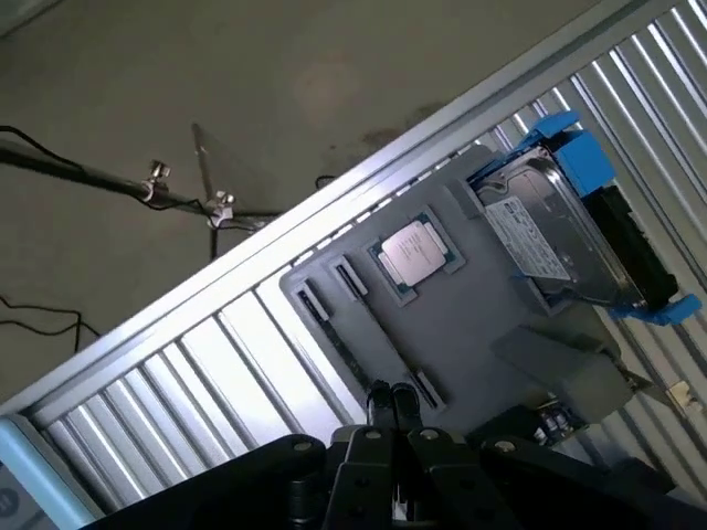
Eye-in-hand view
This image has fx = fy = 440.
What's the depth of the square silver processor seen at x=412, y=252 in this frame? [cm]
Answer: 34.3
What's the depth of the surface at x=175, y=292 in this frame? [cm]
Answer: 36.3
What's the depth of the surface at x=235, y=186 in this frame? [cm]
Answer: 122.6
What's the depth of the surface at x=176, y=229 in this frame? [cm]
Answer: 123.2
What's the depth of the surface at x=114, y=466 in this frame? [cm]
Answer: 36.7
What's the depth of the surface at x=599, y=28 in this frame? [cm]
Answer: 36.5
